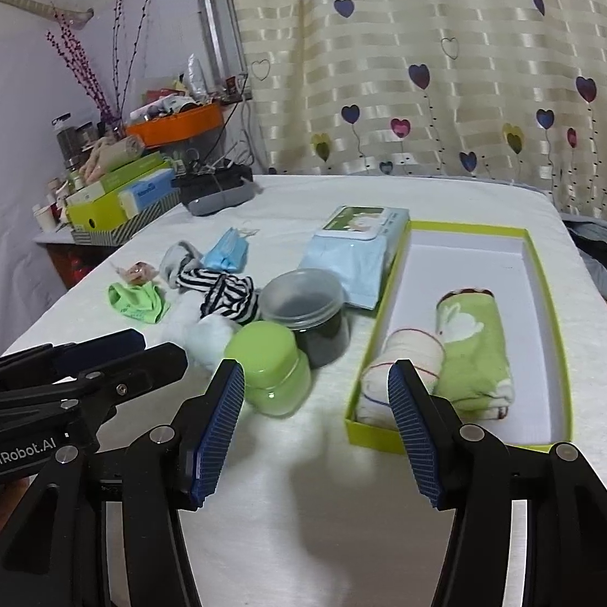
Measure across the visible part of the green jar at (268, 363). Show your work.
Actual size: about 7.4 cm
Edges: (249, 324), (293, 412)
Size in pixels = sqrt((293 - 249)^2 + (412 - 324)^2) = 98 px
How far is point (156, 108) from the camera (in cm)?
82.8
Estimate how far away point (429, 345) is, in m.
0.222
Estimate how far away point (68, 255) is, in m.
1.033
